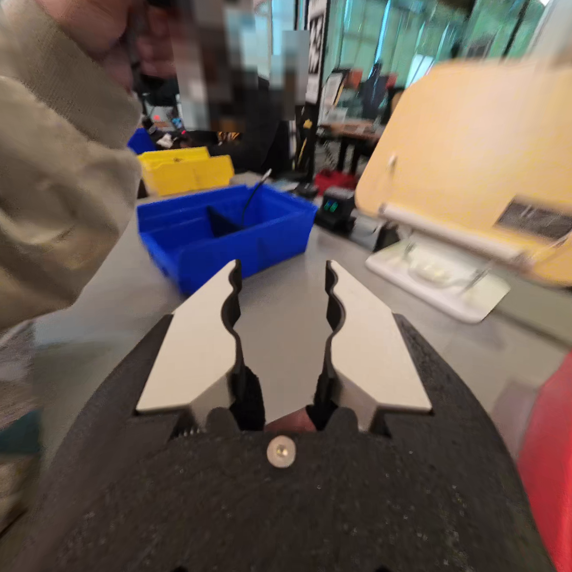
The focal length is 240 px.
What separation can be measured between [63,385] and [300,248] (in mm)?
426

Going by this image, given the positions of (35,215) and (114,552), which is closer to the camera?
(114,552)

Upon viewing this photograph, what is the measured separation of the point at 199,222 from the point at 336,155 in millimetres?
3947

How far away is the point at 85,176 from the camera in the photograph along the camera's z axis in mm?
220

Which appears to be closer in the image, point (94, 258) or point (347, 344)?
point (347, 344)

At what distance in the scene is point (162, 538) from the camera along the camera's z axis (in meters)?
0.039

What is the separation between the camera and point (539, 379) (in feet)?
1.027

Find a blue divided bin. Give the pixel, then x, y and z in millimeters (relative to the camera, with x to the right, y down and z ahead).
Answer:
(272,244), at (-25, -77, 448)

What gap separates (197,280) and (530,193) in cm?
46.9

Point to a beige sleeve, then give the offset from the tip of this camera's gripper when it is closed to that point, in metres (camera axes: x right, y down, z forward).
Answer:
(55, 185), offset (-0.208, -0.076, 0.066)

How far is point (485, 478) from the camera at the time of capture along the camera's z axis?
0.160 feet

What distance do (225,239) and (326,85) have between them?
3798 mm

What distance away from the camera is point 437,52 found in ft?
15.500

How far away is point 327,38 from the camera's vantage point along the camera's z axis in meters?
0.729

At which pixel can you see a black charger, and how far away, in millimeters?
(334, 204), 613 millimeters

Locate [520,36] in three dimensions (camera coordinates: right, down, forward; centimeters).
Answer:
(378.0, -402.0, 387.1)

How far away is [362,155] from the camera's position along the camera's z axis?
9.171ft

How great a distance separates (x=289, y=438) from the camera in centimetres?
5.2

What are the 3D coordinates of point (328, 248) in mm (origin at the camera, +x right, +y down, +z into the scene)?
(98, -87, 560)

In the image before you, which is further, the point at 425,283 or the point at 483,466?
the point at 425,283
